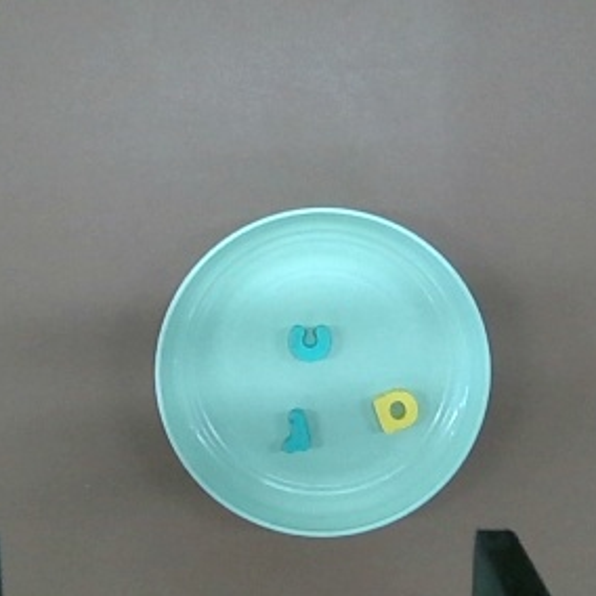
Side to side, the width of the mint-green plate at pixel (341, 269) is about 20 centimeters.
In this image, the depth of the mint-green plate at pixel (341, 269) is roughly 49 centimeters.
